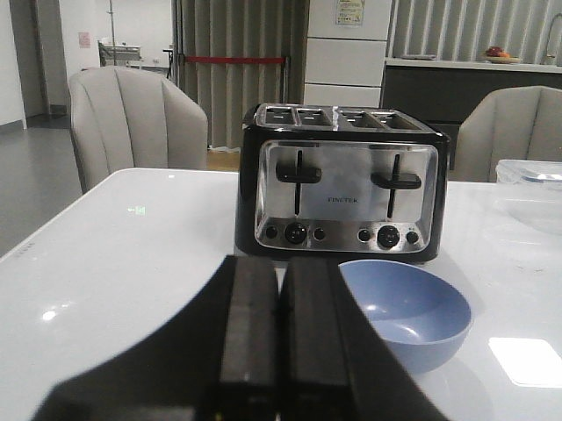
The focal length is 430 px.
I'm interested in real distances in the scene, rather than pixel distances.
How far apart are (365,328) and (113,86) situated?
5.228ft

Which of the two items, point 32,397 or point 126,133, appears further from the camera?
point 126,133

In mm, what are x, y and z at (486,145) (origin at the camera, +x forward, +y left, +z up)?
(1666, -788, 176)

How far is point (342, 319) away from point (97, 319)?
1.321 feet

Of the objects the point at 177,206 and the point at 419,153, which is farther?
the point at 177,206

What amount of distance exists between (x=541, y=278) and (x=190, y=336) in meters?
0.59

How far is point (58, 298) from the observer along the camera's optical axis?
0.46 m

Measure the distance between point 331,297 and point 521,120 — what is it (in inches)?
71.92

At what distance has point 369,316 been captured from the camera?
44.3cm

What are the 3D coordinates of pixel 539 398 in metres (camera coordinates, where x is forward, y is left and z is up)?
(0.356, -0.212, -0.171)

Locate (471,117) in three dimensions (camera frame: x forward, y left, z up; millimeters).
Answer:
(1671, -730, 282)

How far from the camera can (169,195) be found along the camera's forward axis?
780mm

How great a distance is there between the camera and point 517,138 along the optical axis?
166.6 centimetres

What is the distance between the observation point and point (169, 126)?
1.64 meters

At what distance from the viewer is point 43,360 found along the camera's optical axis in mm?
371

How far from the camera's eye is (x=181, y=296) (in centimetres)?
47.0

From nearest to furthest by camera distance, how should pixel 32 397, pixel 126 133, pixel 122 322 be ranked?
1. pixel 32 397
2. pixel 122 322
3. pixel 126 133

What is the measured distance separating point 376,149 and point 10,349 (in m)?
0.42

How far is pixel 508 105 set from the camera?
1.66 metres

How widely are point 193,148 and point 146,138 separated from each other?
0.18 meters

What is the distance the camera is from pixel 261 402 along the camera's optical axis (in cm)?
7.0

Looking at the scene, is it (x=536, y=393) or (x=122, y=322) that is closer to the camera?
(x=536, y=393)

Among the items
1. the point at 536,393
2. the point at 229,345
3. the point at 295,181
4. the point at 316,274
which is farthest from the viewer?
the point at 295,181
